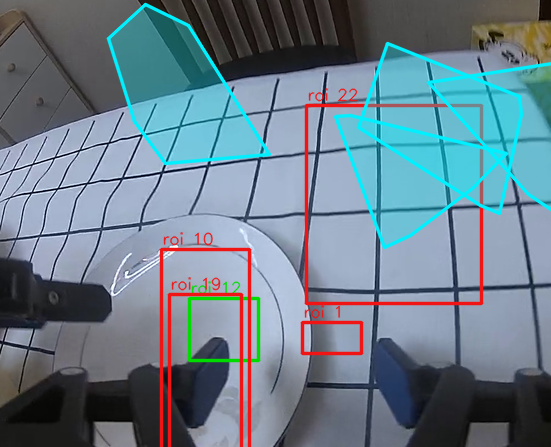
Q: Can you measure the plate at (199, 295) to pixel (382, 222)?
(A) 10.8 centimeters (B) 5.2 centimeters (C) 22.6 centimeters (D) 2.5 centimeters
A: A
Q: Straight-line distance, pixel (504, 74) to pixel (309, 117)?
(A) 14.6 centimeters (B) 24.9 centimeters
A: A
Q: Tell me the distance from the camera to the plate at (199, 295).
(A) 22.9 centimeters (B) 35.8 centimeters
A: A
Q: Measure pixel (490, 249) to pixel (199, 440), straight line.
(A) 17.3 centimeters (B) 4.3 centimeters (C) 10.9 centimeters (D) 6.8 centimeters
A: A
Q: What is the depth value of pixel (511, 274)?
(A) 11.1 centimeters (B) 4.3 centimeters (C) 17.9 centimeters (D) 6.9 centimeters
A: C
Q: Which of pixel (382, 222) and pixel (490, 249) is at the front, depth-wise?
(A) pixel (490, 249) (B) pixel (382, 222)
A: A
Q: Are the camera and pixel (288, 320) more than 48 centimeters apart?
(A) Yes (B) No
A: B
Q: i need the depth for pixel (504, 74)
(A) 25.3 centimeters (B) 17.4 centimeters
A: A
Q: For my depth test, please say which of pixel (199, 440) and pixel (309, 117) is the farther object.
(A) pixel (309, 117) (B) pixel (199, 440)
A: A
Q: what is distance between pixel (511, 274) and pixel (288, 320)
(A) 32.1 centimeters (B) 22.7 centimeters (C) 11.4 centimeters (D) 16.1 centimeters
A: C
